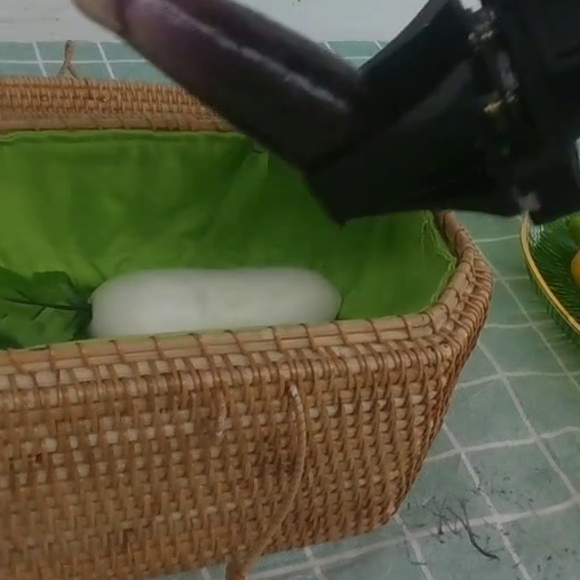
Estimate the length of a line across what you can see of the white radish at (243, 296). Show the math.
Real span ≈ 11.9 cm
Endpoints: (91, 306), (335, 290)
Span in the image = √((335 - 91)² + (306 - 290)²) = 245 px
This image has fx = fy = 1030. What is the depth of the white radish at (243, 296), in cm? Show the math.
Depth = focal length · real span / span in the image = 1030 · 11.9 / 245 = 50.0 cm
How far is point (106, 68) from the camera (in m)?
0.800
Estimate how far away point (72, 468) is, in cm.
37.8
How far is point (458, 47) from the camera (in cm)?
37.1
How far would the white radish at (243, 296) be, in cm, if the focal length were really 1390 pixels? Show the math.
Depth = focal length · real span / span in the image = 1390 · 11.9 / 245 = 67.5 cm
